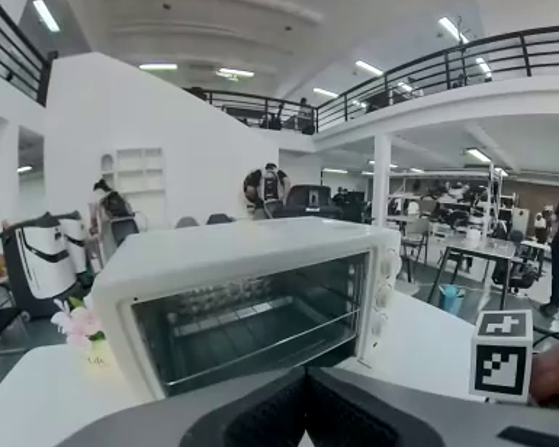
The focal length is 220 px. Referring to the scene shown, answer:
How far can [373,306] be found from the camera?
33.6 centimetres

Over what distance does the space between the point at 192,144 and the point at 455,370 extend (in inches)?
142.39

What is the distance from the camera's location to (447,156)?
4.17m

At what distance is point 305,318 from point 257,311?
0.11 meters

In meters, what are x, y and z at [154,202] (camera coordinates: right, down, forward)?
(-1.772, -0.336, 2.974)

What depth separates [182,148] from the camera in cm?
309.9

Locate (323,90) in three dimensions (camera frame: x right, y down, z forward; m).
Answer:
(0.976, -3.240, 4.947)

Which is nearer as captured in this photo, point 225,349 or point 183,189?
point 225,349

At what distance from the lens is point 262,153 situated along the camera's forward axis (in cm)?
373.1

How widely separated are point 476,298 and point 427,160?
356.9 cm

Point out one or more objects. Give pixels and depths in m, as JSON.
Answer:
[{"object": "oven", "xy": [251, 304], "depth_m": 0.476}]

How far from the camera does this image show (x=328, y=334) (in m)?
0.33

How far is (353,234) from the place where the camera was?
30.5cm

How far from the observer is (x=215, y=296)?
44.9cm

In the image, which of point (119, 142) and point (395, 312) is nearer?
point (395, 312)

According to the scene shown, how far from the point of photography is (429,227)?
10.334ft

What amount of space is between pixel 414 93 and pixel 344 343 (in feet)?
14.71

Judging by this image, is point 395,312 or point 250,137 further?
point 250,137
